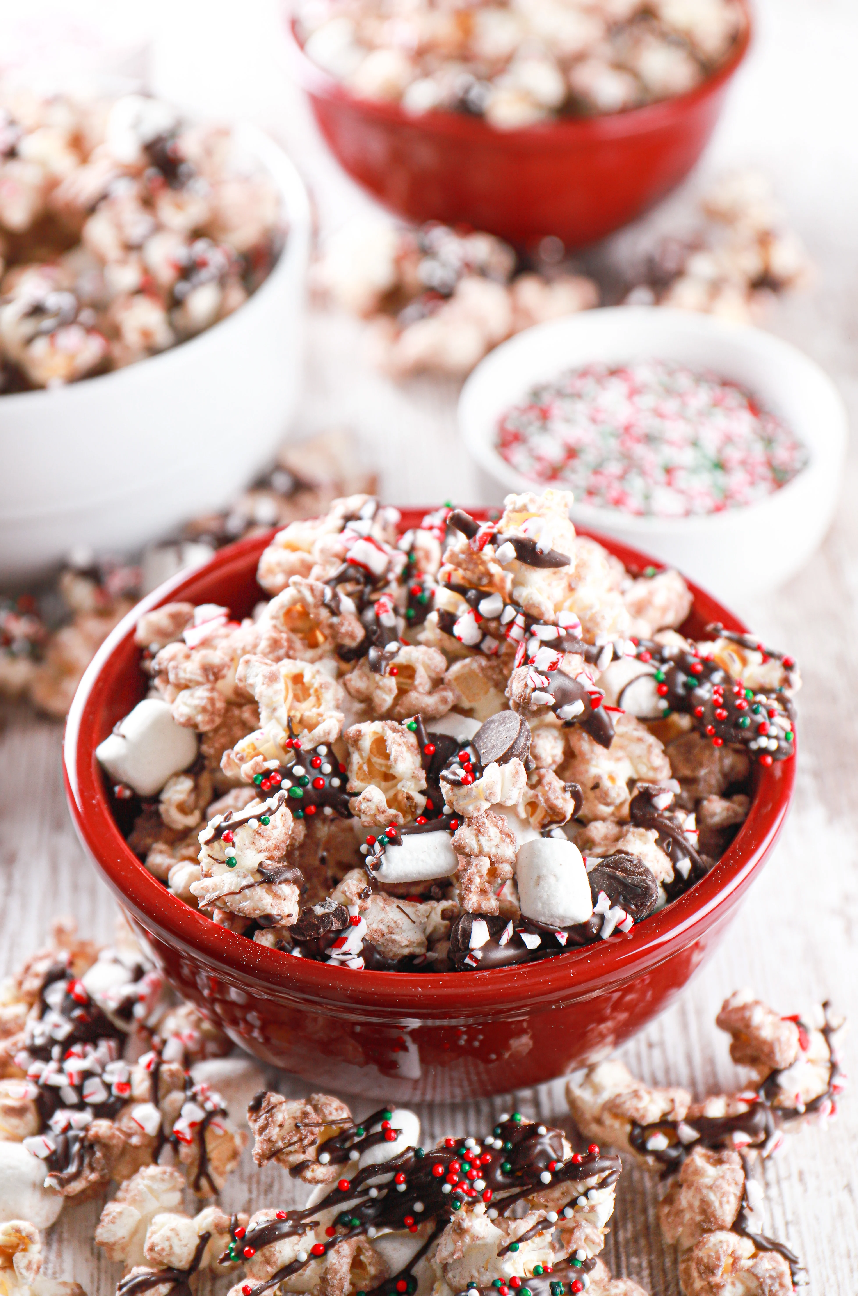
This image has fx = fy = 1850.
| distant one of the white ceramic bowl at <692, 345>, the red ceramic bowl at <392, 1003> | The white ceramic bowl |
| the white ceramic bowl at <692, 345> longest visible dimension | 0.089 m |
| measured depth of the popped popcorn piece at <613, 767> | 0.318 m |
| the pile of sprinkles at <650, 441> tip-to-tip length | 0.074 m |
